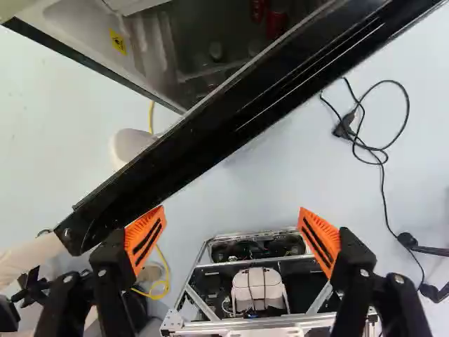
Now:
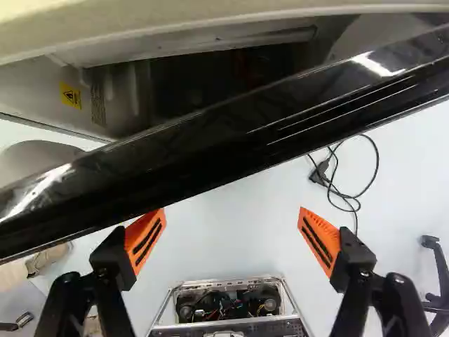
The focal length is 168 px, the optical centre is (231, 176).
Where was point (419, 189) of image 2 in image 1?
out of view
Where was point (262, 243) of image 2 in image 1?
[285, 200]
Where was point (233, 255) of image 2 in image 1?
[258, 212]
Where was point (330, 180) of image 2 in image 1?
[355, 133]
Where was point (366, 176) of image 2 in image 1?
[395, 126]
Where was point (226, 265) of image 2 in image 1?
[252, 220]
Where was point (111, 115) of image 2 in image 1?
[147, 66]
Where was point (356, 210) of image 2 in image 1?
[382, 163]
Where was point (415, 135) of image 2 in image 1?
out of view
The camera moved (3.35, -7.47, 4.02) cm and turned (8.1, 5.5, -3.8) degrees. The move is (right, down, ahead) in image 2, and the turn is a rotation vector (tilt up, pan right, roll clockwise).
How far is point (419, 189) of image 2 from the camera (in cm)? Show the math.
In image 1: out of view, so can't triangulate
Estimated depth ≈ 88.5 cm
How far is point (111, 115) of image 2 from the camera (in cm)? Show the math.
In image 1: (147, 66)
Lens distortion: small
Corrected for the turn = (147, 66) rotated by (-8.1, -5.5, 3.8) degrees = (140, 87)
Shift in x = 140 − 111 = 29 px
Pixels from centre = 140 − 231 = -91 px
Depth = (focal length × move right − pixels from centre × move ahead) ÷ shift = (168 × 3.35 − (-91) × 4.02) ÷ 29 = (562.8 − (-365.82)) ÷ 29 = 928.62 ÷ 29 = 32.0 cm
